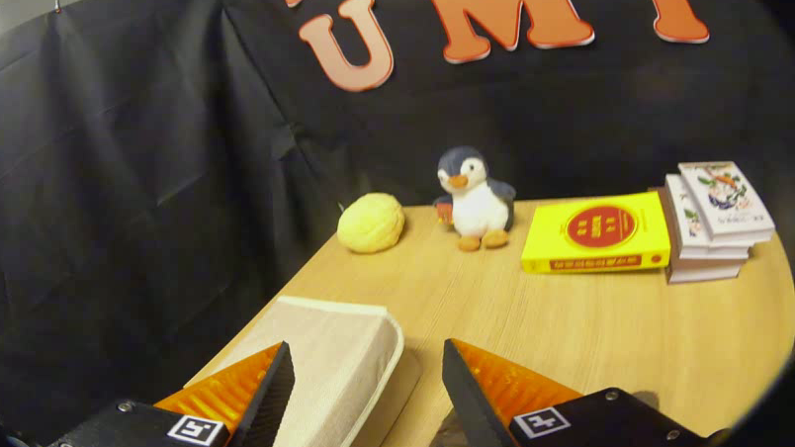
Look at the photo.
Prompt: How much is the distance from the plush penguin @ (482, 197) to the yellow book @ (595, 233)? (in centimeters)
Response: Close to 24.5 cm.

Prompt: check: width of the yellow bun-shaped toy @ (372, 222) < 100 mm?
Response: no

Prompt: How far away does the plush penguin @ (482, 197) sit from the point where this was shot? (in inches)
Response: It's 24.5 in away.

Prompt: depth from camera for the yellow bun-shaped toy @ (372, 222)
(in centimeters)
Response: Roughly 75.0 cm.

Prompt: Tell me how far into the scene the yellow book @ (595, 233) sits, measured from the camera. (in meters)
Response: I'd say 0.456 m.

